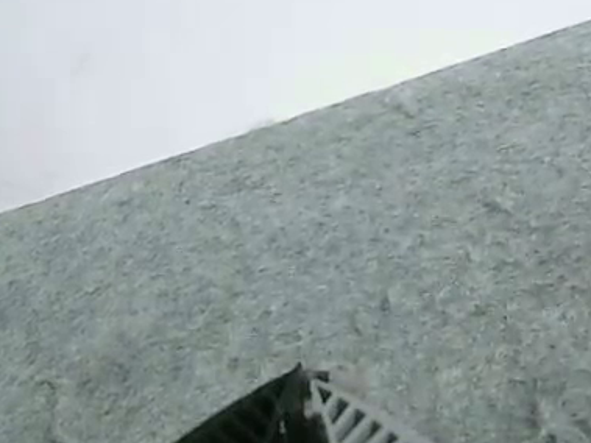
* **pixel (x=180, y=340) observed depth (inches):** 12.3
* **point-to-point distance pixel (x=485, y=326)–pixel (x=467, y=415) (inches):** 1.7
* **closer to camera (pixel (x=546, y=347) vs pixel (x=540, y=239)):** pixel (x=546, y=347)
* **pixel (x=99, y=300) depth from viewpoint (inches):** 14.0
* **3D distance between pixel (x=557, y=205) and pixel (x=546, y=347) (inches):** 3.5
* **3D distance between pixel (x=180, y=340) and pixel (x=99, y=300) (inches):** 2.5
